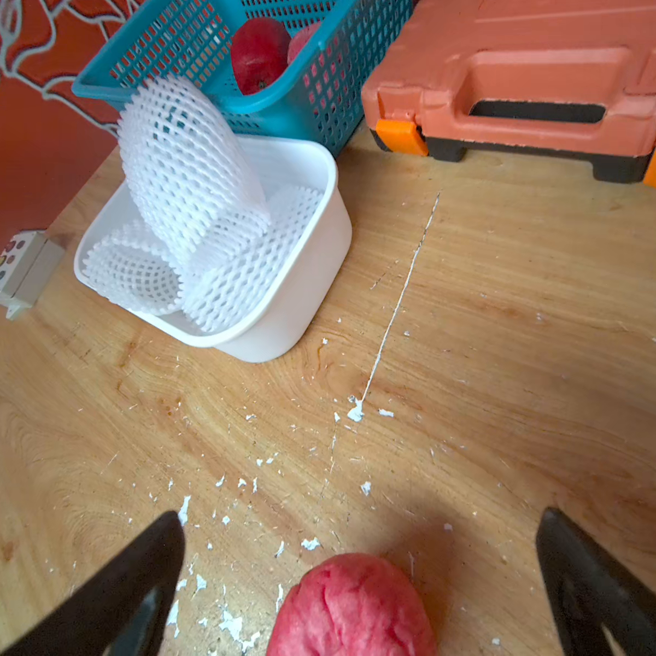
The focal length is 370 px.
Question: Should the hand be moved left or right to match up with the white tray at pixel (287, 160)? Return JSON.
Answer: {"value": "left"}

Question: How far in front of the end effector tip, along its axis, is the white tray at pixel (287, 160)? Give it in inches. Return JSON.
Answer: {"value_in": 10.1}

